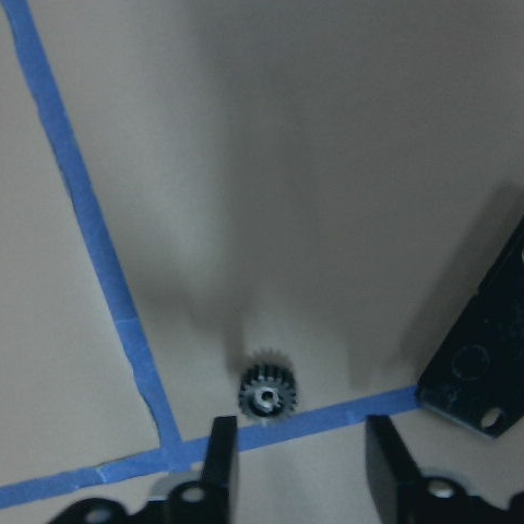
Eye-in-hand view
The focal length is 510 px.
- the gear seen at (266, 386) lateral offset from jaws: Left: 0.011 meters.
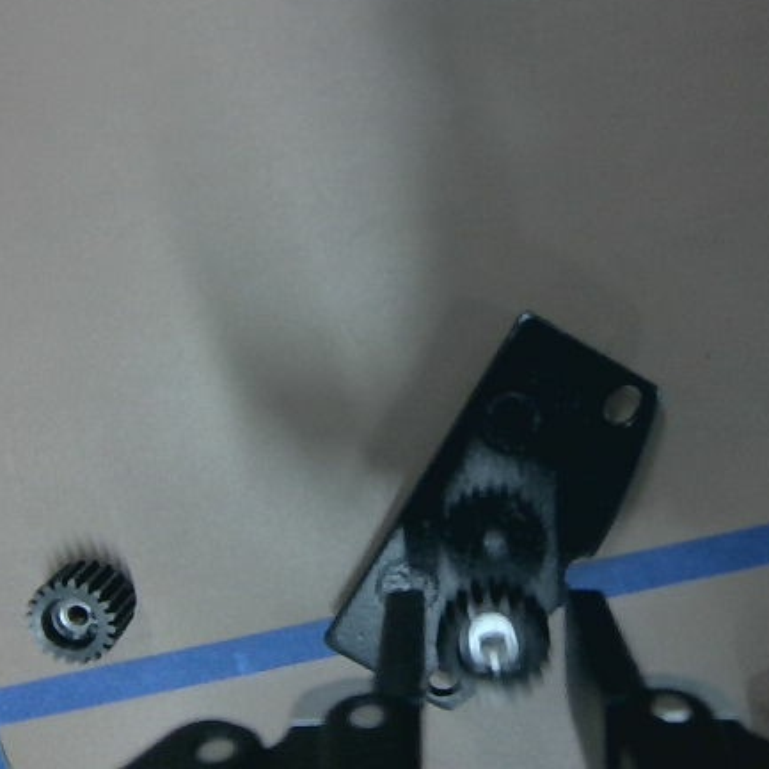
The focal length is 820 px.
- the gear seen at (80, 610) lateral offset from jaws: Left: 0.093 meters.
